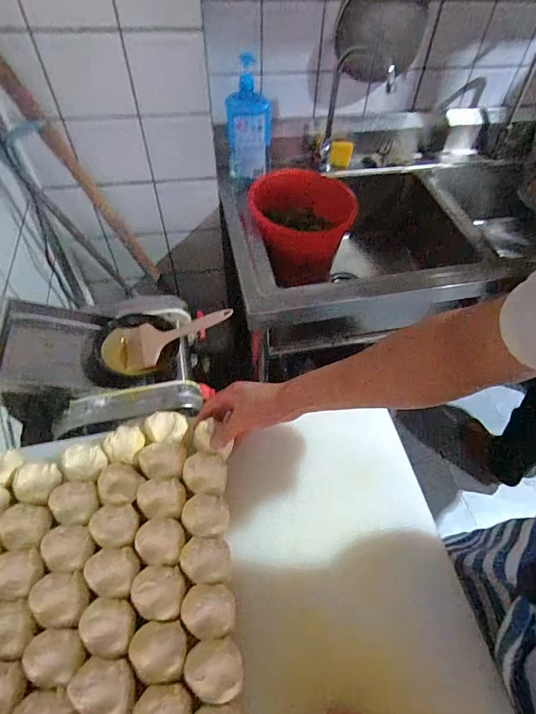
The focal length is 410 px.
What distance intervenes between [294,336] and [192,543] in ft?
2.043

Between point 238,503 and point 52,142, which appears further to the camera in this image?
point 52,142

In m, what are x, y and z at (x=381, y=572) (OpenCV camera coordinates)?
(0.155, 0.291, 0.572)

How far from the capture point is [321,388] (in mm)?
521

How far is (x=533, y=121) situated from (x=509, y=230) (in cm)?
33.4

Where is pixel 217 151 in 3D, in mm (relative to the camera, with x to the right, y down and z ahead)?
(-127, -533, 1023)

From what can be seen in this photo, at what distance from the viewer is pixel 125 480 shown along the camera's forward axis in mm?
553

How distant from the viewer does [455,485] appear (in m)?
1.453

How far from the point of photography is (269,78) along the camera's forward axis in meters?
1.017

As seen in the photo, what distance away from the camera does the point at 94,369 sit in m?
0.717

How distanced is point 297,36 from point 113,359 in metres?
0.867

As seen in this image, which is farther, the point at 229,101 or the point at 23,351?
the point at 229,101

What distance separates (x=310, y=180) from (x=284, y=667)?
3.310 ft

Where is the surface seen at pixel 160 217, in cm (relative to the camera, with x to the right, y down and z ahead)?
(-27.5, -36.1, 104.1)

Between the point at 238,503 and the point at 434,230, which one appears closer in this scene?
the point at 238,503

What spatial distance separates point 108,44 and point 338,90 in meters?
0.603

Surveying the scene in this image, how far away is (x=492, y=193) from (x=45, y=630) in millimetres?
1496

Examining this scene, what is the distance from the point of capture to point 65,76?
0.755m

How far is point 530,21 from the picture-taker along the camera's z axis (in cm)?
101.5

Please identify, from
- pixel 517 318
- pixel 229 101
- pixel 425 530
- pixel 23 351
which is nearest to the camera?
pixel 517 318

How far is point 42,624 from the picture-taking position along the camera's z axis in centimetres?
47.6

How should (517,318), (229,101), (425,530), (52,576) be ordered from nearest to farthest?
(517,318) → (52,576) → (425,530) → (229,101)

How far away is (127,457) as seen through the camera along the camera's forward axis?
57.9 cm
